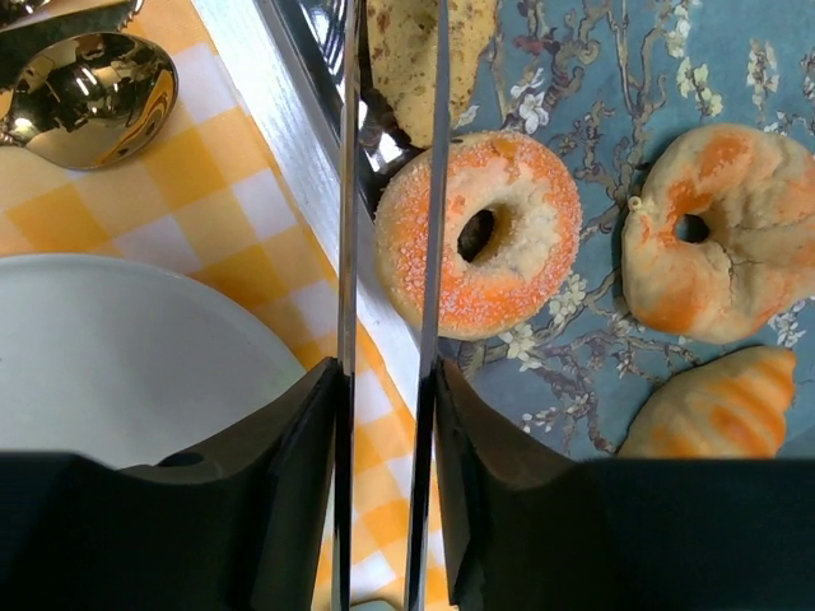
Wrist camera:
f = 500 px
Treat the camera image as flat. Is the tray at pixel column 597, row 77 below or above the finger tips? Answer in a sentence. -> The tray at pixel column 597, row 77 appears above the finger tips in the camera image.
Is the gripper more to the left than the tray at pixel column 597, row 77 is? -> yes
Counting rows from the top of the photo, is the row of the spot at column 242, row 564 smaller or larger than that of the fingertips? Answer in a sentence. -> The row number is larger for the spot at column 242, row 564.
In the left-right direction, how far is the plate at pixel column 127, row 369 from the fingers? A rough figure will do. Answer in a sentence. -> Compared with the fingertips, the plate at pixel column 127, row 369 sits off to the side by 11cm to the left.
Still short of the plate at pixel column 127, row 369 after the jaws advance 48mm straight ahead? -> no
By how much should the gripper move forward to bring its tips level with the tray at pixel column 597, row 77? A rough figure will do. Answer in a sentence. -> For the fingertips to be even with the tray at pixel column 597, row 77, the arm must advance 15cm.
